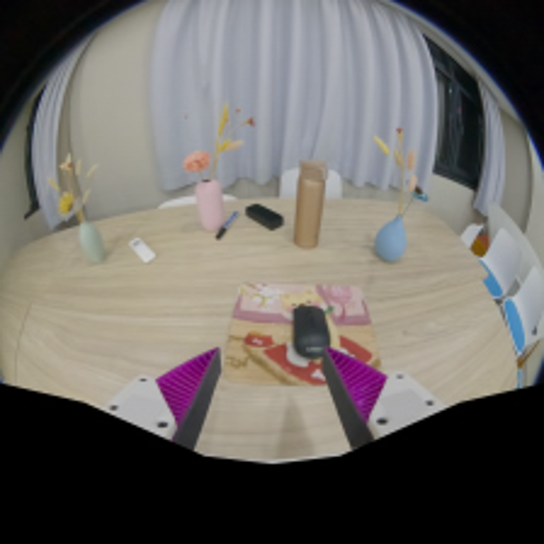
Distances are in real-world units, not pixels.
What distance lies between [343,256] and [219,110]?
0.79m

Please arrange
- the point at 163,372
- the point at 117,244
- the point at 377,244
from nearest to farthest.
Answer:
1. the point at 163,372
2. the point at 377,244
3. the point at 117,244

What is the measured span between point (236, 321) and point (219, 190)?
338 millimetres

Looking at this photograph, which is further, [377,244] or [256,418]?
[377,244]

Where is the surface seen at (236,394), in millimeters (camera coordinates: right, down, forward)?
(-52, 182, 272)

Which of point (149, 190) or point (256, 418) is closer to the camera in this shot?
point (256, 418)

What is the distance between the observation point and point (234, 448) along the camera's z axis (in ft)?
0.68

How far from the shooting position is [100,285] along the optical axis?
0.41 m

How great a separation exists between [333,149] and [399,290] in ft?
2.90

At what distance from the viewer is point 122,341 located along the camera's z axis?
12.36 inches

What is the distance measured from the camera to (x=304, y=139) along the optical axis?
0.95 m

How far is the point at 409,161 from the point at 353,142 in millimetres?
851

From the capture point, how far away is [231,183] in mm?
1008

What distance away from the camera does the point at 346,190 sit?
1.19m

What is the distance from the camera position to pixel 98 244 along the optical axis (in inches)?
17.41

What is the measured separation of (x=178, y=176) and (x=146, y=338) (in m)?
0.93

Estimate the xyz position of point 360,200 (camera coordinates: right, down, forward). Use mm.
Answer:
(361, -290, 784)

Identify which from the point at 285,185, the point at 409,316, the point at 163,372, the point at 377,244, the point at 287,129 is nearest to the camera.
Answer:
the point at 163,372

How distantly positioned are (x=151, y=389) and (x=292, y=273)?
15.69 inches

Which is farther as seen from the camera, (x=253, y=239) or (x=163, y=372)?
(x=253, y=239)

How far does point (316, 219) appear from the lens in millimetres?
479

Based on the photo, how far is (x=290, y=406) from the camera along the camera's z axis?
260 millimetres

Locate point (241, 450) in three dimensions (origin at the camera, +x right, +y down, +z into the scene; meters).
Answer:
(-0.042, 0.243, 0.206)
